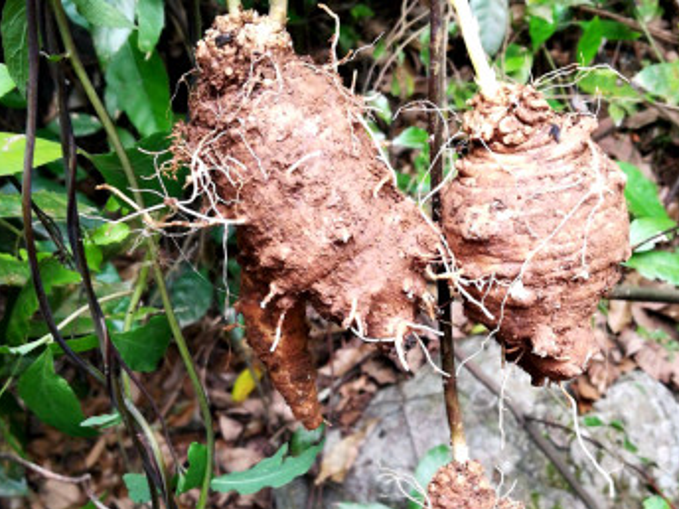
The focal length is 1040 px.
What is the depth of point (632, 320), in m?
0.94
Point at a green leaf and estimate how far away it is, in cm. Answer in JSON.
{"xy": [269, 472], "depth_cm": 53.4}
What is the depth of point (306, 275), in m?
0.47
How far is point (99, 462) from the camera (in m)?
1.00
